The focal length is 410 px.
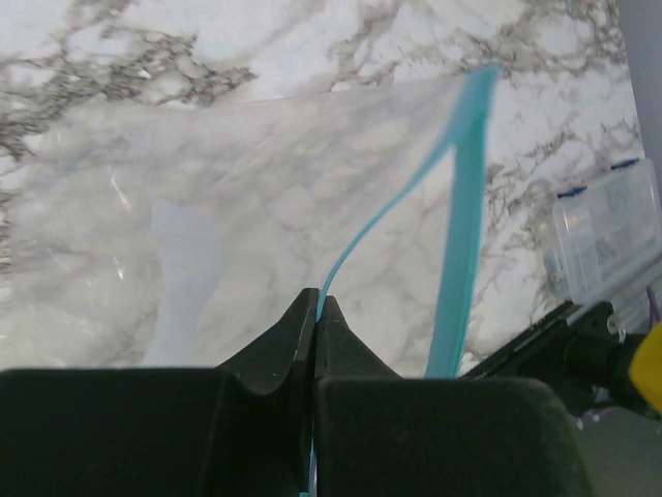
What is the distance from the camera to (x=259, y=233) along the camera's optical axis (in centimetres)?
36.2

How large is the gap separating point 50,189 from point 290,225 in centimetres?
18.7

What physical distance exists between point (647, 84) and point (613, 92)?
0.074 m

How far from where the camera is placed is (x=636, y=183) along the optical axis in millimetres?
535

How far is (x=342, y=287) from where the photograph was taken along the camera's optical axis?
401 millimetres

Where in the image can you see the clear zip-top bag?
[238, 217]

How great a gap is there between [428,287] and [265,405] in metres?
0.418

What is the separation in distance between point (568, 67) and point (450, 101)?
214 millimetres

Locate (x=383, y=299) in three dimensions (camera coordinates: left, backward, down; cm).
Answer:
(-5.2, -42.3, 4.8)

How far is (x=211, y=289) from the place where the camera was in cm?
34.7

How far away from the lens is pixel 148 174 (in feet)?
1.053

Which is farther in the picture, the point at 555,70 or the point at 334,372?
the point at 555,70

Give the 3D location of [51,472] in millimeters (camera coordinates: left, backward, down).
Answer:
(20, -28, 15)

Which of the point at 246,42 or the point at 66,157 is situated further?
the point at 246,42

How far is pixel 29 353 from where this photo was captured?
0.292 meters

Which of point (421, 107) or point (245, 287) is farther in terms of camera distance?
point (421, 107)

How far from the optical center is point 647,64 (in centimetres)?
59.2

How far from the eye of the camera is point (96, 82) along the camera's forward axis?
0.302 metres
